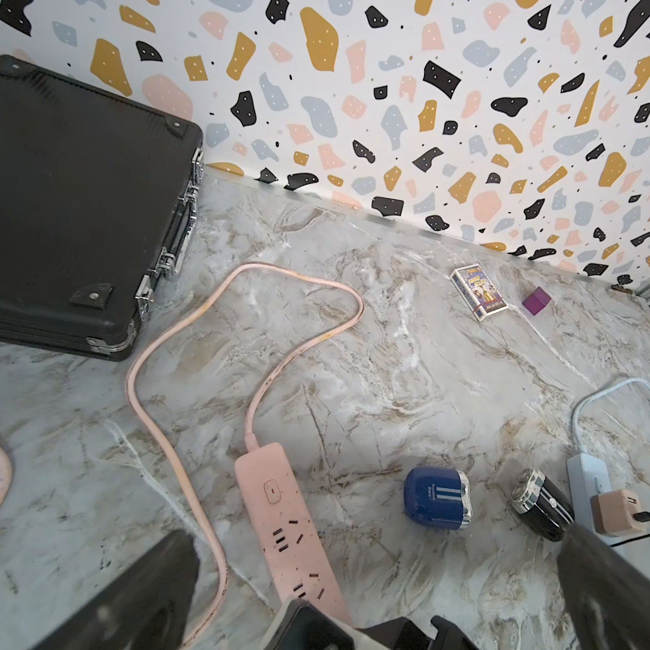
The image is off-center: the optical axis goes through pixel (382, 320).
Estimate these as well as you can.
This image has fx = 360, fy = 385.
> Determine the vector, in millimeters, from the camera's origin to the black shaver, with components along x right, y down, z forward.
[180, 177, 407]
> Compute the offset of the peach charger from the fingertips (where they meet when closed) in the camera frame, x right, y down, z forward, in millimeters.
[265, 134, 314]
